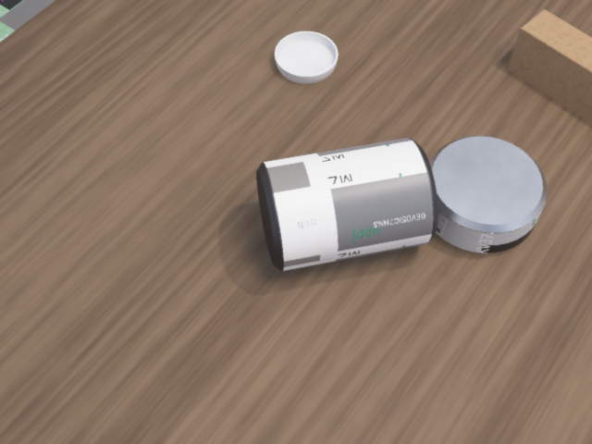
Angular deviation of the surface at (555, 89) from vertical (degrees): 0
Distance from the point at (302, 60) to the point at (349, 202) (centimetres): 20.4
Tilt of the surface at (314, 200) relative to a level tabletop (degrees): 25
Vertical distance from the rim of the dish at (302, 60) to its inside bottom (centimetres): 0.9
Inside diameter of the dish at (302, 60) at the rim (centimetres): 5.0
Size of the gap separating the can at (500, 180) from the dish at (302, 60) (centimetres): 12.5
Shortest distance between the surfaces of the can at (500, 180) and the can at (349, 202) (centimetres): 0.6
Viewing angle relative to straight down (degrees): 34
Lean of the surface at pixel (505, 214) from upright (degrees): 90
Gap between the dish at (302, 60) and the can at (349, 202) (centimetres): 11.1
